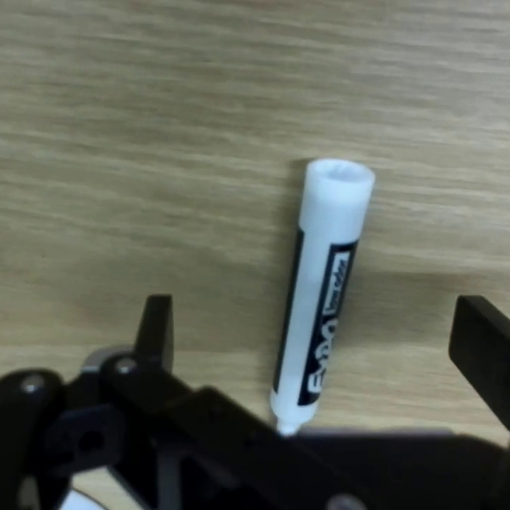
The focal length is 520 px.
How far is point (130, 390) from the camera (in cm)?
10.6
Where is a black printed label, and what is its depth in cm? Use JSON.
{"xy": [339, 264], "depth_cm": 14.5}
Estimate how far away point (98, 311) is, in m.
0.18
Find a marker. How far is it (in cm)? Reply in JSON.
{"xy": [339, 181], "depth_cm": 13.5}
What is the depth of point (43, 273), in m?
0.17
